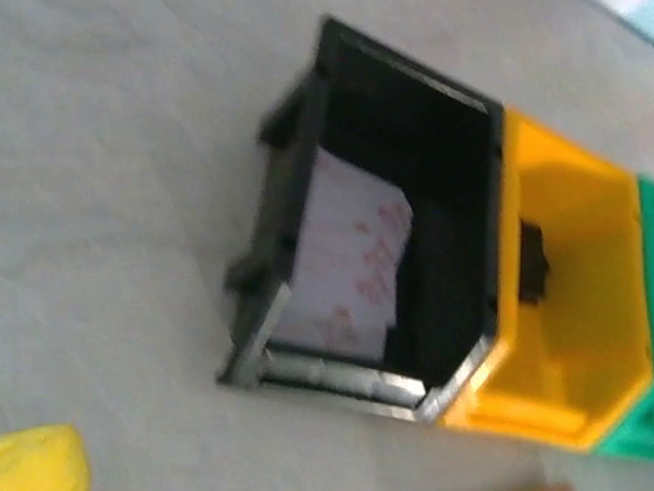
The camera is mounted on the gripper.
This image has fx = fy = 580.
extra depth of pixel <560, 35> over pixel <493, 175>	0.206 m
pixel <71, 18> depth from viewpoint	0.309 m
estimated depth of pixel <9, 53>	0.290 m
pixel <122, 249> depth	0.290 m
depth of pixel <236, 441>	0.290 m
